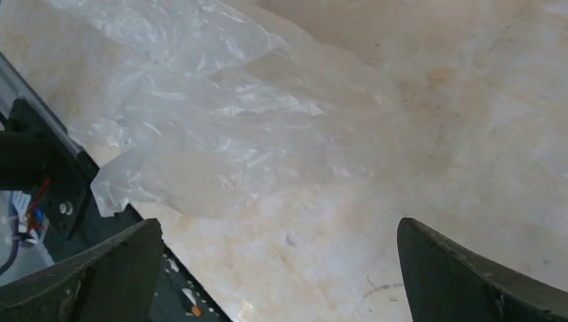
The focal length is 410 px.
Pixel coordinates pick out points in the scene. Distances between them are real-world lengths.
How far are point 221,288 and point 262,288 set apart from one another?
0.039 m

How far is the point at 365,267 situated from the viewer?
238mm

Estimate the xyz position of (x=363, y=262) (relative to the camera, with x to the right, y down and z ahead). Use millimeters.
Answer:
(46, 59, 239)

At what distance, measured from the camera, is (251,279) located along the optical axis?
286 millimetres

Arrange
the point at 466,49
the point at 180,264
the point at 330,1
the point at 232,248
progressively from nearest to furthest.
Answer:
the point at 466,49 → the point at 330,1 → the point at 232,248 → the point at 180,264

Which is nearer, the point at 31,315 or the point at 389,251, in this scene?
the point at 31,315

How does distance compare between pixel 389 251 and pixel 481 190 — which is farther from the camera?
pixel 389 251

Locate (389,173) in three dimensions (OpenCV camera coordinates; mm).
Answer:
(60, 7, 233)

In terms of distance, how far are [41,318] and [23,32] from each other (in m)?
0.559

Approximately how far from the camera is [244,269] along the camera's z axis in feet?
0.951

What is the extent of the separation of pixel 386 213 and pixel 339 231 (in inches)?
1.26

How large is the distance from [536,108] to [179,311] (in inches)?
10.96

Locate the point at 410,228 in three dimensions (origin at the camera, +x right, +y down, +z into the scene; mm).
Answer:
(42, 23, 137)

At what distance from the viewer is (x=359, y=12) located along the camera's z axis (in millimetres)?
251

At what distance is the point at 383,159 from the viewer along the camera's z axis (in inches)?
9.26

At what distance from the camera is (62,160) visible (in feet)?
1.397

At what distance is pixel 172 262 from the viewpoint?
333mm

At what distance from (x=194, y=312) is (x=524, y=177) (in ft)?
0.803

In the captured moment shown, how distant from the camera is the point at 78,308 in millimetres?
88

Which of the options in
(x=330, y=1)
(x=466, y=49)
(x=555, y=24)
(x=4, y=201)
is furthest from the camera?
(x=4, y=201)

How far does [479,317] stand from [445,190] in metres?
0.137

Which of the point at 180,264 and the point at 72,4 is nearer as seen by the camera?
the point at 72,4

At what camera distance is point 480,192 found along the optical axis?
205 millimetres
